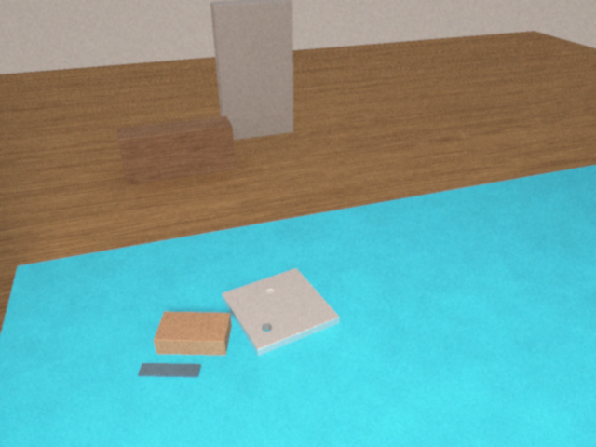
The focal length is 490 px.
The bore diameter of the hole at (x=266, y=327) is 1.6cm.
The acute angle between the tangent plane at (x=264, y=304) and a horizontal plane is 0°.
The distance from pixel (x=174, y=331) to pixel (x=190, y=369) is 5.6cm.
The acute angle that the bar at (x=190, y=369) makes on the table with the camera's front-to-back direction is 89°.
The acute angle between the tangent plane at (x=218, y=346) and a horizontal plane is 90°.
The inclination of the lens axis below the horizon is 33°.
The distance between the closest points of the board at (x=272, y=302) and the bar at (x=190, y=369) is 7.1cm.
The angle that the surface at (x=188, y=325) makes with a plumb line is 90°.
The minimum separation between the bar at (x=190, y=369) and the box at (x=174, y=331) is 1.8cm.
